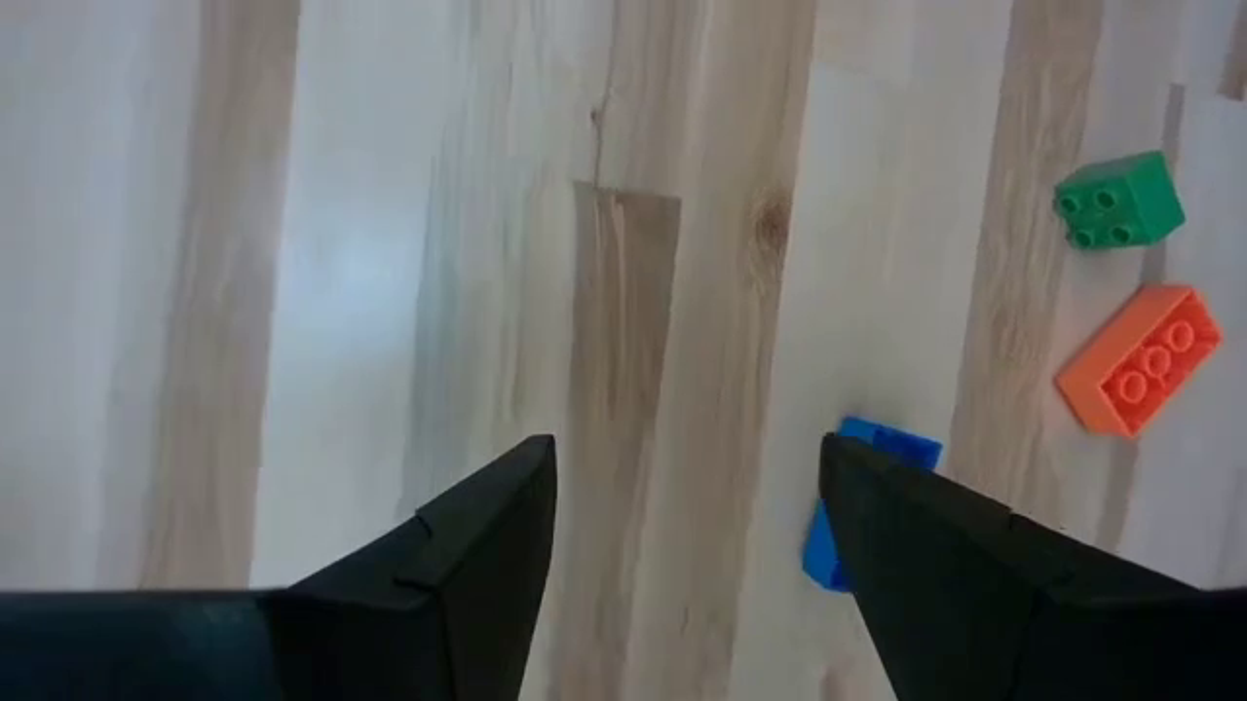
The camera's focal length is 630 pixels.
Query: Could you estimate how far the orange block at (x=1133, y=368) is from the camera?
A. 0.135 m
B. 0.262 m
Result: B
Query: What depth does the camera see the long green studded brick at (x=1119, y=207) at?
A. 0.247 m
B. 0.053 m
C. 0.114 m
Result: A
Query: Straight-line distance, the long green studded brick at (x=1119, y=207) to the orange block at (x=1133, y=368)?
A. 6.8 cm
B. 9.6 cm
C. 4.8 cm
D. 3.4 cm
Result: A
